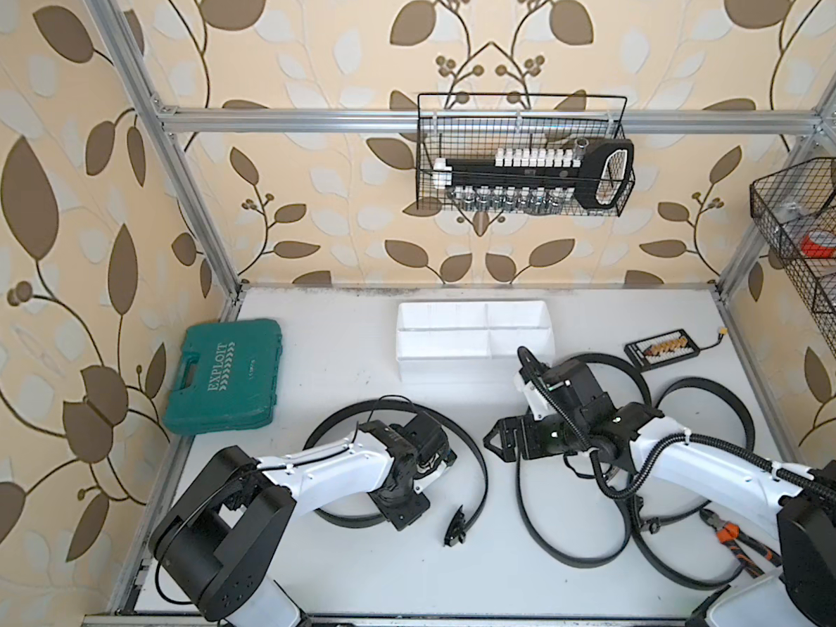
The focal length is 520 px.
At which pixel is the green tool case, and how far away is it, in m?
(229, 373), 1.009 m
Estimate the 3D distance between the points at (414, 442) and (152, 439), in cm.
54.9
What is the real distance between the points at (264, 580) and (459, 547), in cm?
42.7
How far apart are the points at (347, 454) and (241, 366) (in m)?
0.527
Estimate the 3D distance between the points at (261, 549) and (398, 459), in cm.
21.7
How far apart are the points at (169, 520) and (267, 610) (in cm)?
18.3
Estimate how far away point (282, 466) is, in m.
0.511
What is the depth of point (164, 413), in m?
0.982
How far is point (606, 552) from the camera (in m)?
0.845
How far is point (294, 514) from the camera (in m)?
0.471
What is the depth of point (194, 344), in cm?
105.9
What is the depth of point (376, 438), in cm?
64.3
